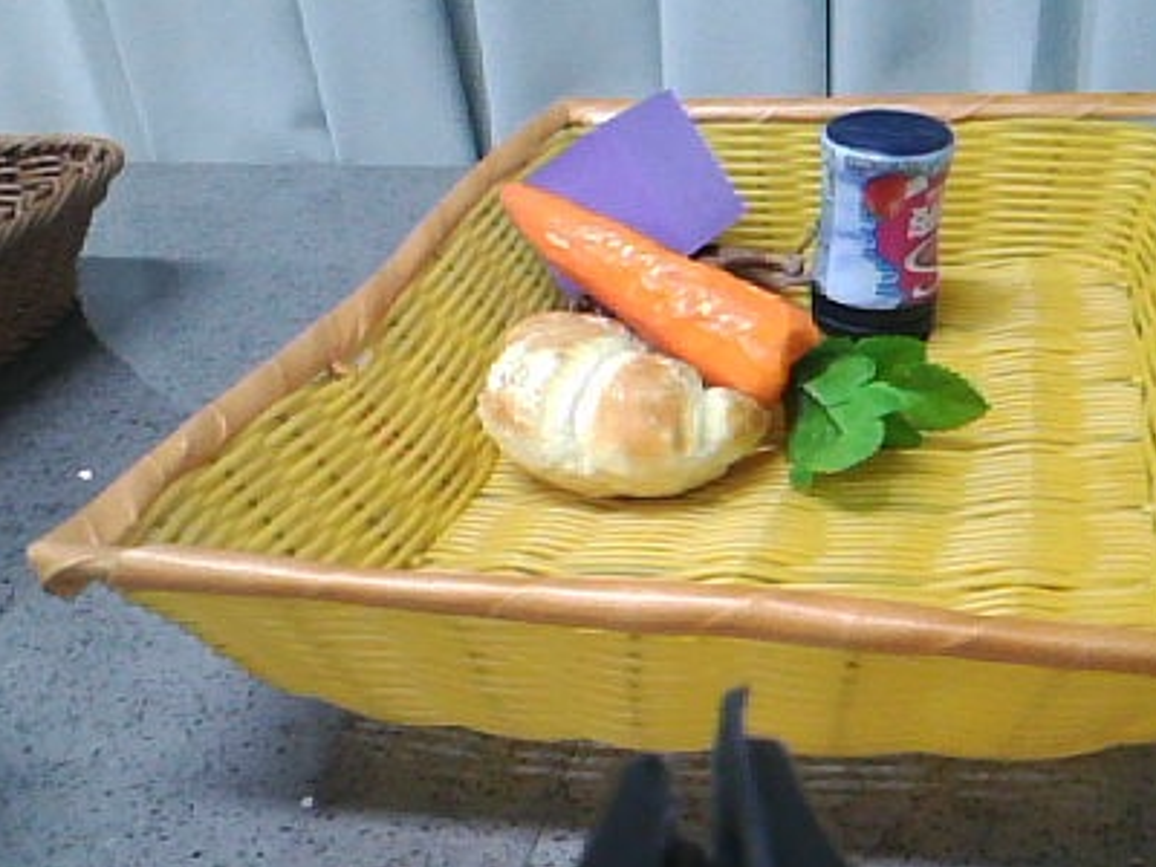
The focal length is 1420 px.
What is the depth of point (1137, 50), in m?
0.688
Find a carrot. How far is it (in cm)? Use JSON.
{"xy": [692, 307], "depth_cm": 47.5}
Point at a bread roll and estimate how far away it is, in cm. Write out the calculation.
Pixel: (608, 417)
Edges: (502, 356), (713, 476)
Size in pixels = √((713 - 502)² + (476 - 356)²) = 243 px
Actual size ≈ 7.7 cm
Depth = focal length × actual size / size in pixels = 1420 × 7.7 / 243 = 45.0 cm
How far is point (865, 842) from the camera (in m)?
0.335
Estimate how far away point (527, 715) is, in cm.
33.4
